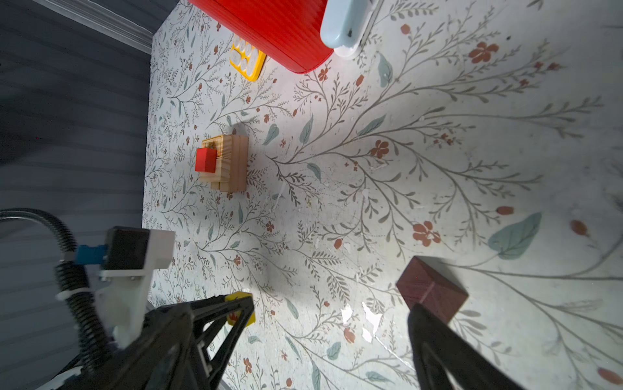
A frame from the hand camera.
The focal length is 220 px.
The smooth painted red cube at <206, 155> sits 24.8 centimeters from the gripper's fingertips.
The lateral move that lines the hand up with the yellow calculator at <247, 58> is 7.3 centimeters left.
The axial distance from the jaws to the yellow calculator at <247, 58> is 30.4 centimeters.
